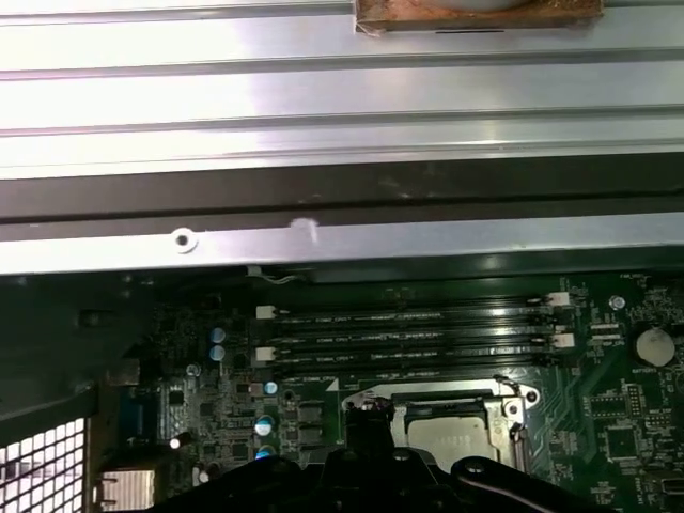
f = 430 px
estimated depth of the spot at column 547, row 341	21.7 centimetres
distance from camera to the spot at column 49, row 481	16.0 centimetres
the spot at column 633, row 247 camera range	8.2 centimetres
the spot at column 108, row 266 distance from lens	8.0 centimetres
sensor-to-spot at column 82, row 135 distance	26.0 centimetres
